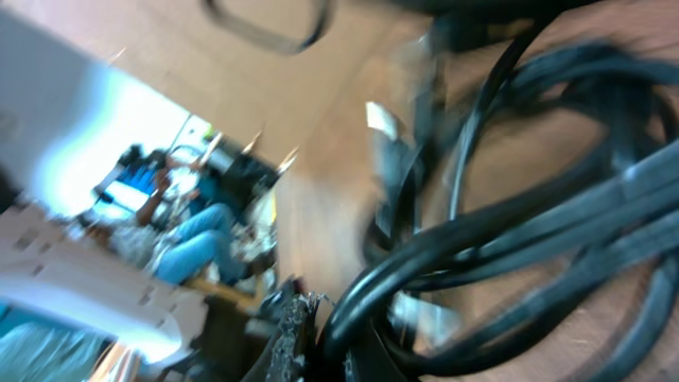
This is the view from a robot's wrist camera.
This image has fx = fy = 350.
Input: Work out which of the spot at pixel [213, 242] and the spot at pixel [56, 184] is closer to the camera.
Output: the spot at pixel [213, 242]
Input: Judging from the image, how far is the spot at pixel [213, 242] from the spot at pixel [99, 127]?
Output: roughly 2.34 metres
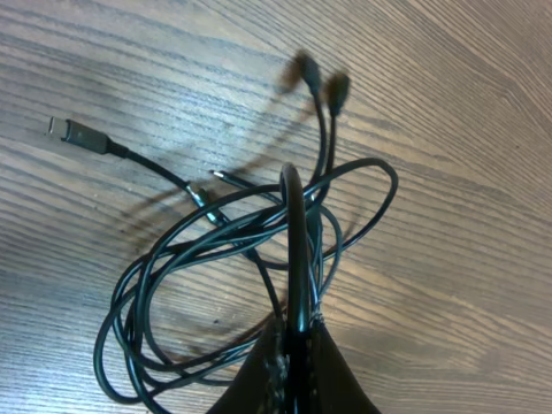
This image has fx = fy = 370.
Input: Work out which of the spot at pixel [397, 150] and the spot at pixel [507, 319] is closer to the camera.
Output: the spot at pixel [397, 150]
Input: Judging from the image, how far is the spot at pixel [397, 150] from the spot at pixel [160, 217]?
Output: roughly 0.20 metres
